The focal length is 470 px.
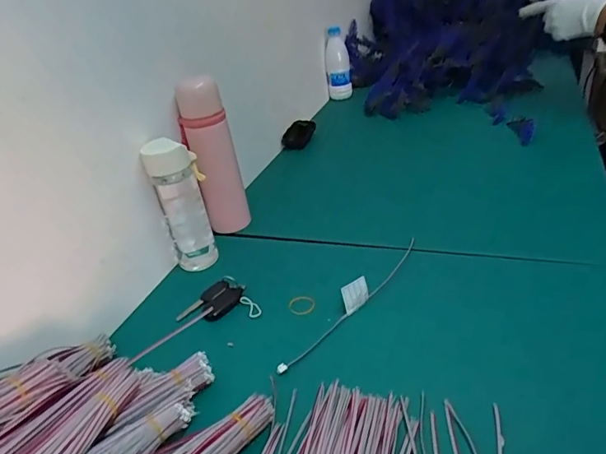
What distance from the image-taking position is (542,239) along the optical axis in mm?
1149

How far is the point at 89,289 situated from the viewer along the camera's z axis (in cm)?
56.2

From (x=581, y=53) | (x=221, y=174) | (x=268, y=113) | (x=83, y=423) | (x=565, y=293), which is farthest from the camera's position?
(x=581, y=53)

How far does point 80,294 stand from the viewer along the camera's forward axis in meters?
0.555

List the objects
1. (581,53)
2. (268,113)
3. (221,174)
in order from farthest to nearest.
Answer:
(581,53) > (268,113) > (221,174)

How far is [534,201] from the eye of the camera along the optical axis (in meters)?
1.061

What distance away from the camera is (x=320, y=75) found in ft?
3.867

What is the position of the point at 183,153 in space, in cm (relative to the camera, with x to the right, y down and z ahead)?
(-15.7, -9.6, 60.9)

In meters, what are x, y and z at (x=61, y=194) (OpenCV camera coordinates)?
(-0.297, -0.040, 0.572)

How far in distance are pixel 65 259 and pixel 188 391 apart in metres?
0.243

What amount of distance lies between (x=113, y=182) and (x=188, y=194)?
100 millimetres

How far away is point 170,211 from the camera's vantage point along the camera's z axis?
0.669 meters

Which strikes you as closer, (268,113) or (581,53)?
(268,113)

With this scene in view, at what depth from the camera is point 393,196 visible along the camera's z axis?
39.42 inches

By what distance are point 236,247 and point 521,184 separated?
66.2 cm

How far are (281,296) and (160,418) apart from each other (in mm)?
230

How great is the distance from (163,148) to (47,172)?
0.460 ft

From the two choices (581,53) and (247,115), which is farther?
(581,53)

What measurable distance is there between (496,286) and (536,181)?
51.4 cm

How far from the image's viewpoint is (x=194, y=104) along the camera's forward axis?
648 millimetres

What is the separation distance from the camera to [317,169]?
999mm

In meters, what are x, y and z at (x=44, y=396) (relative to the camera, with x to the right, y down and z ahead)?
(-0.231, 0.152, 0.417)

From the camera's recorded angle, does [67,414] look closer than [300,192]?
Yes
